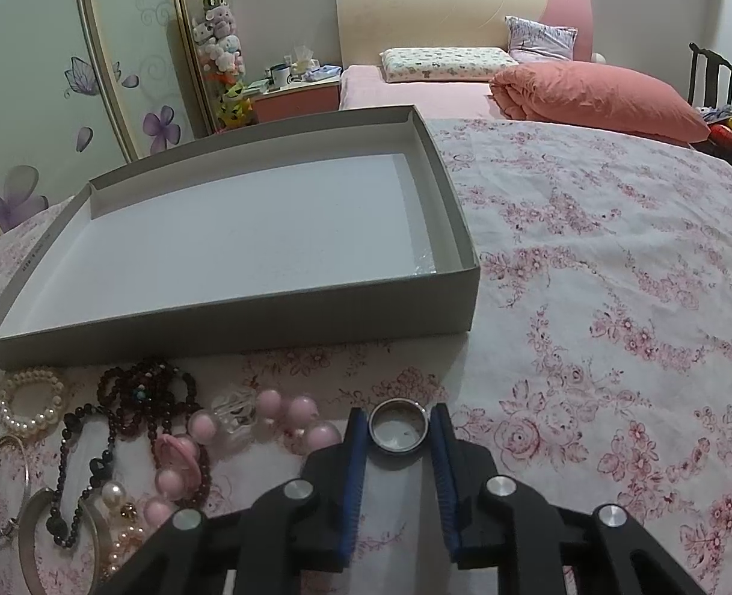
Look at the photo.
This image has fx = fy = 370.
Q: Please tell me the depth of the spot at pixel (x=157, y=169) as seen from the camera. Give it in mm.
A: 293 mm.
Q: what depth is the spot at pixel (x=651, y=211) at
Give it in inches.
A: 8.2 in.
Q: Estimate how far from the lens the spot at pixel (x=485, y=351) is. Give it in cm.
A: 14.5 cm.
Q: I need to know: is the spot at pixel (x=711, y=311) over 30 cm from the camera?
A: No.
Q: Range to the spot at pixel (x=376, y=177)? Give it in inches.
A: 9.9 in.
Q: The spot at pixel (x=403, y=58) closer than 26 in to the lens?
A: No.
